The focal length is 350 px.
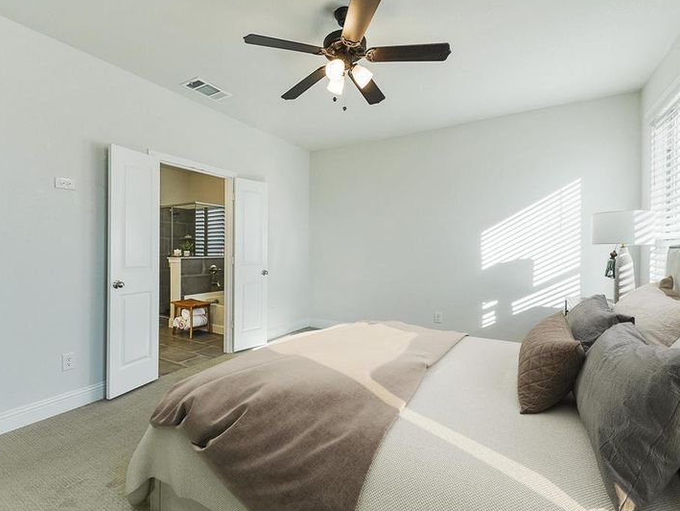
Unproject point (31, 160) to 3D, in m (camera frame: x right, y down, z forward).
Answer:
(-2.24, -0.68, 2.41)

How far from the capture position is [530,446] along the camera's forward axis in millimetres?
1121

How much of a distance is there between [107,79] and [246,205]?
183 cm

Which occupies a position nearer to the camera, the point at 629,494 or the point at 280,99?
the point at 629,494

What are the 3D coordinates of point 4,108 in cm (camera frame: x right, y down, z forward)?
(-231, -101, 227)

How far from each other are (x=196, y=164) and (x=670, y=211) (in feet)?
13.9

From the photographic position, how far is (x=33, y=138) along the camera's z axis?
241cm

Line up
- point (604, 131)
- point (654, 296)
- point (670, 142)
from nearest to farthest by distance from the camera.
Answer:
point (654, 296) → point (670, 142) → point (604, 131)

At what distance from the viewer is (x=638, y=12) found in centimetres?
231

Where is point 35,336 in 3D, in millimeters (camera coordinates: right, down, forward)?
(-2223, 589, 2448)

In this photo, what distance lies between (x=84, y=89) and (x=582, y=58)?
402 centimetres

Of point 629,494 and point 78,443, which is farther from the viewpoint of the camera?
point 78,443

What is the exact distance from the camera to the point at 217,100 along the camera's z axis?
3.57 m

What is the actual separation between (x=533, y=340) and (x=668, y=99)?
2574 millimetres

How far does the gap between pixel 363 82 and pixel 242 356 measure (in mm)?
1924

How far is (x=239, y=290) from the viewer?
4.18m

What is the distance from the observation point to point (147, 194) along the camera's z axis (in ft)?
10.2

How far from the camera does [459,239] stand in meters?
4.34

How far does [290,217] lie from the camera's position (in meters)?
5.12

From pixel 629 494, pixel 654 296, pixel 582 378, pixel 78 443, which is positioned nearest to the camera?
pixel 629 494

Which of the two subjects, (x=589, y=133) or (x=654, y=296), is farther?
(x=589, y=133)

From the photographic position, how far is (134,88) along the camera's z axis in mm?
3053

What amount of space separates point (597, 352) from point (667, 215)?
8.14ft
